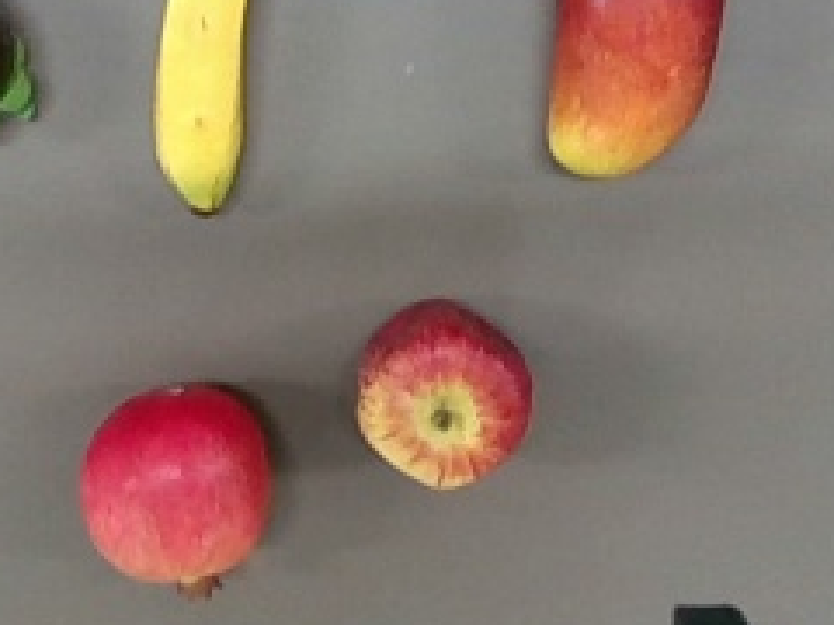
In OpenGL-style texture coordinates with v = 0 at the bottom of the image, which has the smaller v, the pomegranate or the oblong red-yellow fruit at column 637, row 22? The pomegranate
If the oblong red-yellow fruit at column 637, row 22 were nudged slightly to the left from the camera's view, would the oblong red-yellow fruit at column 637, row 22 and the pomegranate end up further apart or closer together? Closer together
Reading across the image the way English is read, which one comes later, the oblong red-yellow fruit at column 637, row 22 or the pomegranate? The oblong red-yellow fruit
